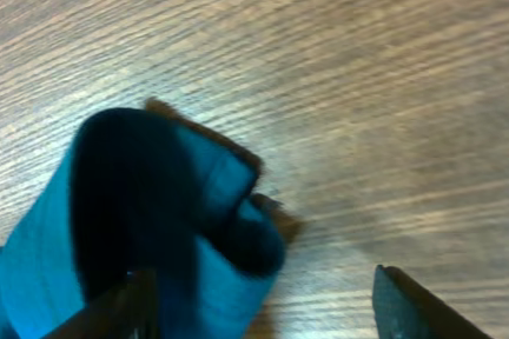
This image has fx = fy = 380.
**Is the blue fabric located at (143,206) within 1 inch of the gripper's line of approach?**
no

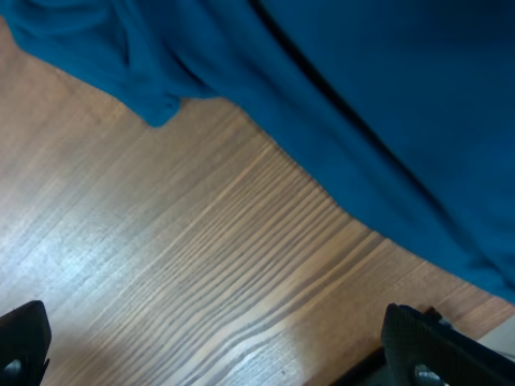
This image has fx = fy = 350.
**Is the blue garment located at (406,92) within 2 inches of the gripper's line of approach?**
no

